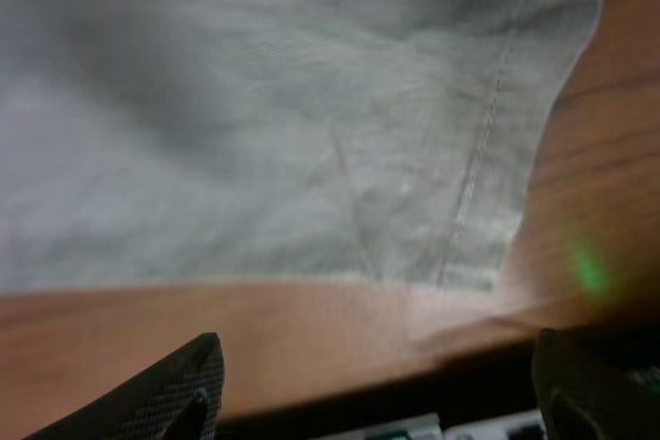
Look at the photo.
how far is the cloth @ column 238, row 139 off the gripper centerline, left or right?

3.5 centimetres to the left

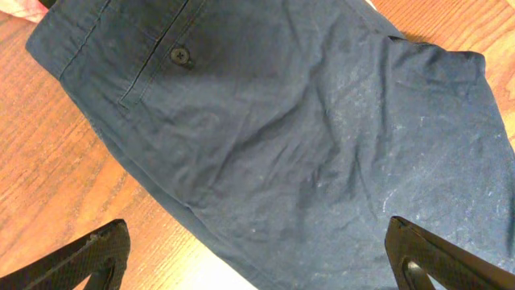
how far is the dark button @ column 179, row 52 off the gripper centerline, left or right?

6.9 centimetres to the left

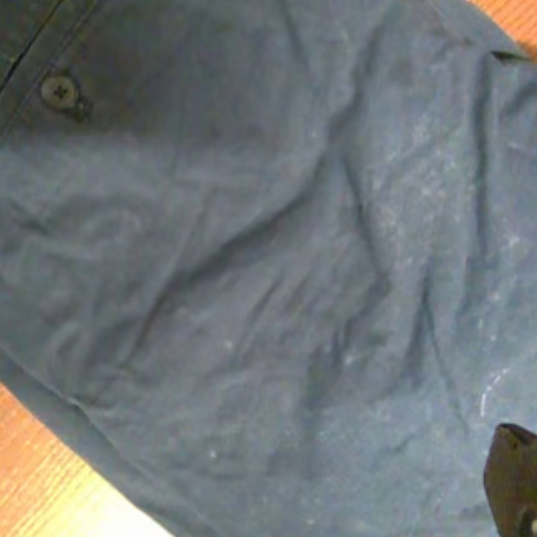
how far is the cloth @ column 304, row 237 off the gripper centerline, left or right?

4.0 centimetres to the right

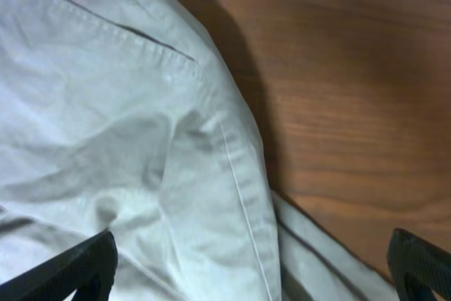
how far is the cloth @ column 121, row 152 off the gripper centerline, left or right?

12.1 centimetres to the left

